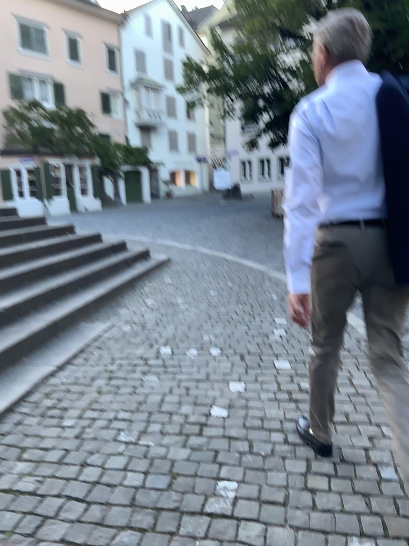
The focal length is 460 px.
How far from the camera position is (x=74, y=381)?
291 cm

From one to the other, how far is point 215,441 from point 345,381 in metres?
1.02

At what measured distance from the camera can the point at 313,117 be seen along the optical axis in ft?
5.16

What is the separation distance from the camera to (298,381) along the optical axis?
9.40 ft

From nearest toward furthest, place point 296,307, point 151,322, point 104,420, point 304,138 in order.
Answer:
point 296,307 < point 304,138 < point 104,420 < point 151,322

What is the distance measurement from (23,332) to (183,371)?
51.1 inches

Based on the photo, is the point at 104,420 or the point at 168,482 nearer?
the point at 168,482

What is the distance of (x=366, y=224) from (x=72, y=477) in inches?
62.9

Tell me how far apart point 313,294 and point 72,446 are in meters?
1.39

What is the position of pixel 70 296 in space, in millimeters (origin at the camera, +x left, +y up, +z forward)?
(1305, -288, 4461)

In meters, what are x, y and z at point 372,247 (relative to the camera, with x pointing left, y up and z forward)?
(-0.59, 0.07, 1.58)

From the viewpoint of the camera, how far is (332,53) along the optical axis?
1626 mm

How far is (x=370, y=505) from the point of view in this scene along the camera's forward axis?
1781mm

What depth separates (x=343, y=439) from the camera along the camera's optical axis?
7.29 feet

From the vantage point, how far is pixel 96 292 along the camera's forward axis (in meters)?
4.69

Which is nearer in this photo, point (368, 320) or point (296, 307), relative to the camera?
point (296, 307)

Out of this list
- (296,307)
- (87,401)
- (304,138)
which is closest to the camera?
(296,307)

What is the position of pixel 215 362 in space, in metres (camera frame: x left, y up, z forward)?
(-0.08, -0.67, 3.18)

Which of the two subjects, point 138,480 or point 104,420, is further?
point 104,420

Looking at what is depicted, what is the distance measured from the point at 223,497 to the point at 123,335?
2.12m

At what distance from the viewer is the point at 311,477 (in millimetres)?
1945

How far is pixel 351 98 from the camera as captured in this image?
1556mm

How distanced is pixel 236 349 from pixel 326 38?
229 centimetres
